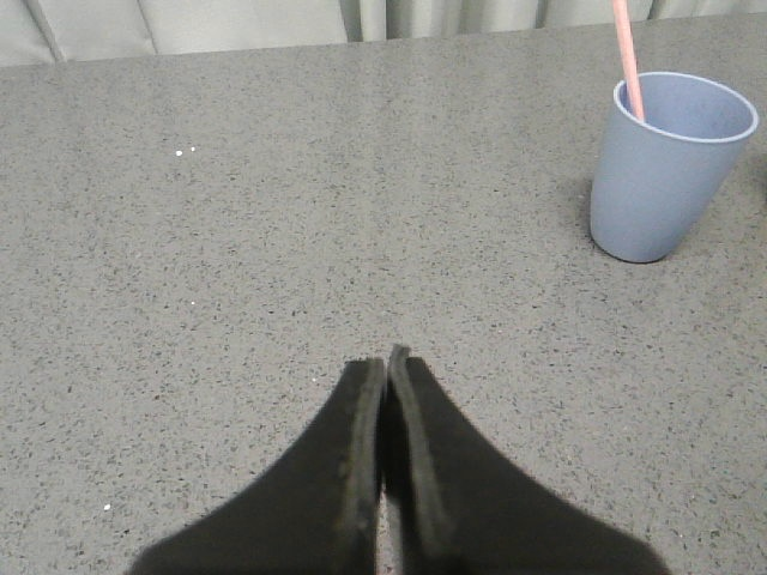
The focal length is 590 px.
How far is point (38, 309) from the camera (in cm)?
36.2
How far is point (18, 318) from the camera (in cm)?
35.7
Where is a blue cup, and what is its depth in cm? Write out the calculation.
Pixel: (664, 164)
Endpoints: (605, 132), (712, 197)
Size in the image = √((712 − 605)² + (197 − 132)²) = 125 px
True size ≈ 7.2 cm
Distance = focal length × true size ÷ size in the image = 590 × 7.2 ÷ 125 = 34.0 cm
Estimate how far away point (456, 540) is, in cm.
6.0
